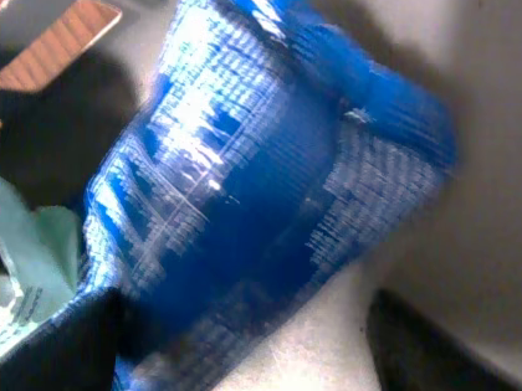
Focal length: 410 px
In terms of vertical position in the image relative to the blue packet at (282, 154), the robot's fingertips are further down.
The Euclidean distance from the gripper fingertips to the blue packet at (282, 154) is 46 millimetres.
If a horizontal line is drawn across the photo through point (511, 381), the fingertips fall above it.
